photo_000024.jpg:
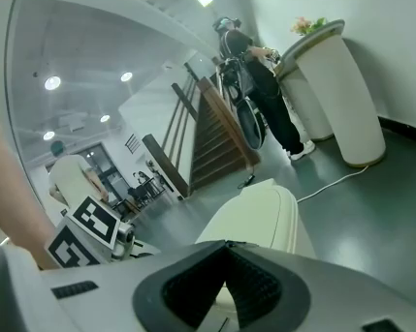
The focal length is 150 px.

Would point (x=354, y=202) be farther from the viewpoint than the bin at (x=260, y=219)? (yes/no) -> yes
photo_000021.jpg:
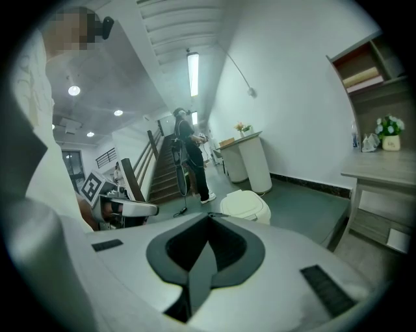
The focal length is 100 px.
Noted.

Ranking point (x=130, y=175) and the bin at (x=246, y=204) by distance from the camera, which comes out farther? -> point (x=130, y=175)
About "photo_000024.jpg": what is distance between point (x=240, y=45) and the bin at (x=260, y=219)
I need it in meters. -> 1.52
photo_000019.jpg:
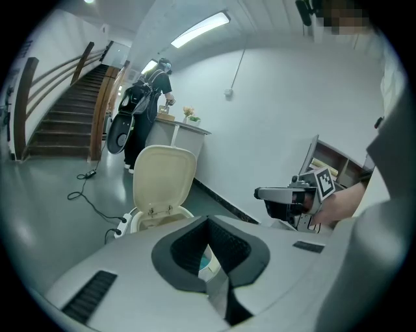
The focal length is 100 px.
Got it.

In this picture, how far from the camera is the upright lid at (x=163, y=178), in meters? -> 0.30
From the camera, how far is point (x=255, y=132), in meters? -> 1.01
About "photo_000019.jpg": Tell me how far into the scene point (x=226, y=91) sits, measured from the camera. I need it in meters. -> 1.16
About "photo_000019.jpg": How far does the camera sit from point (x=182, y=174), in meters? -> 0.34
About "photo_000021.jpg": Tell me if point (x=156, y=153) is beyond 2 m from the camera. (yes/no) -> yes
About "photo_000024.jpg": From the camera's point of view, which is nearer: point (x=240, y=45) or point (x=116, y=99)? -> point (x=240, y=45)
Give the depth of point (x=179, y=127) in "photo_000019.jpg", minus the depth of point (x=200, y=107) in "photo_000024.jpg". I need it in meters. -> -4.03
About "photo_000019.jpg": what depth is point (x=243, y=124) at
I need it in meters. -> 1.09
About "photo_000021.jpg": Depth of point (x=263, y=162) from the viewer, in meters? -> 1.21
